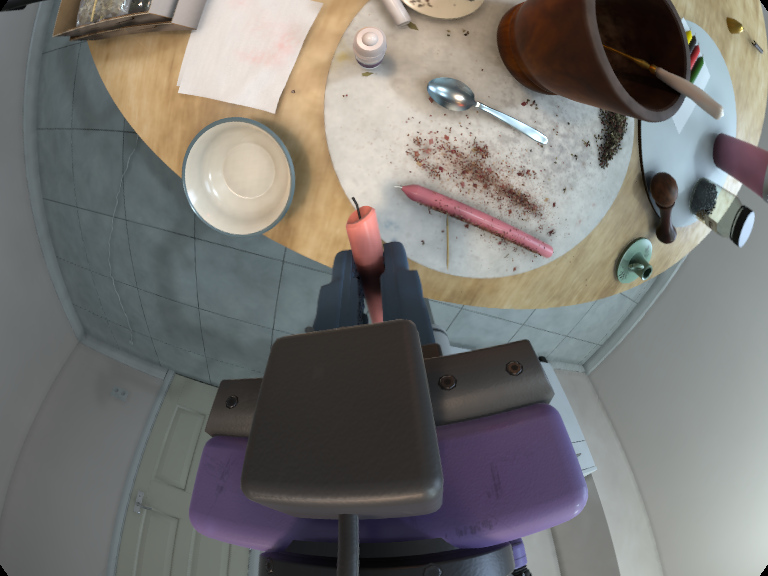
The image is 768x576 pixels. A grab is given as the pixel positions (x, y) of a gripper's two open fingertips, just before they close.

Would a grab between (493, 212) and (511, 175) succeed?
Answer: No

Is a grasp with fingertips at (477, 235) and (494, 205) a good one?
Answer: Yes

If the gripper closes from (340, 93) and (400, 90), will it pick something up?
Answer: No

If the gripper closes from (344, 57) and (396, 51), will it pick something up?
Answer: Yes

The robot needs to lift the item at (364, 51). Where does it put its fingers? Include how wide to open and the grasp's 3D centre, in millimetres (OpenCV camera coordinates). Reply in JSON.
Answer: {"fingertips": [[338, 50], [400, 48]], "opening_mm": 41, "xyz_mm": [-10, -158, 141]}

